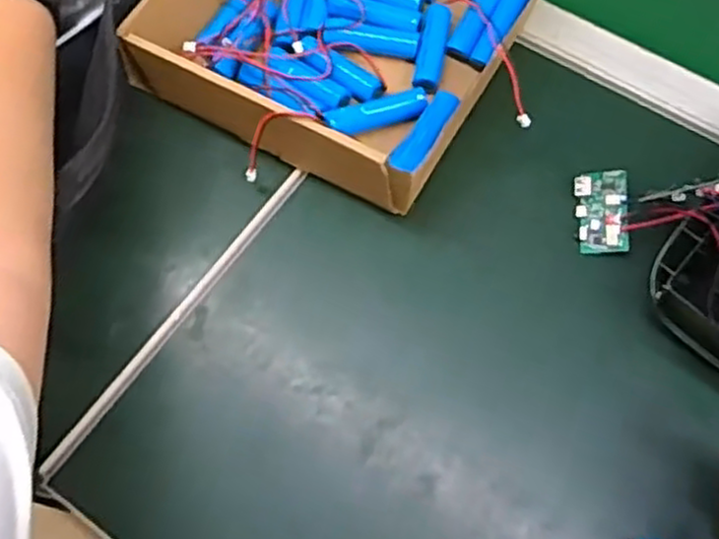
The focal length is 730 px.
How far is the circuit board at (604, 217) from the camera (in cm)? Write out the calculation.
Edges: (599, 171), (602, 254)
Actual span ≈ 5.2 cm
Span in pixels = sqrt((602 - 599)^2 + (254 - 171)^2) = 83 px
Distance from the camera = focal length * actual span / span in pixels = 730 * 5.2 / 83 = 45.7 cm
